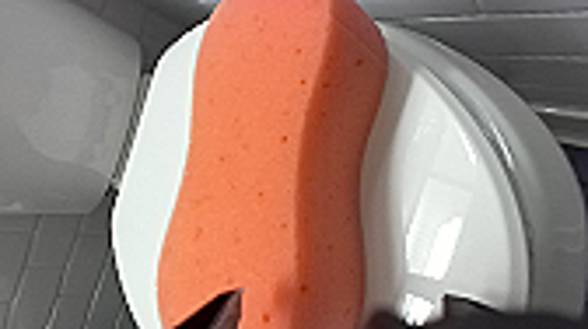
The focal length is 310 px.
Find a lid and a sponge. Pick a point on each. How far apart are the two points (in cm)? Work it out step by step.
Lid: pixel (439, 201), depth ≈ 15.6 cm
Sponge: pixel (271, 166), depth ≈ 15.2 cm
Difference across the image ≈ 8.7 cm
Depth difference = 15.6 - 15.2 = 0.4 cm
Total distance = √(difference across the image² + depth difference²) = √(8.7² + 0.4²) = 8.7 cm
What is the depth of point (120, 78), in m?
0.517
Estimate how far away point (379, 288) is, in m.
0.168
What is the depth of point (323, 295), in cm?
14.3
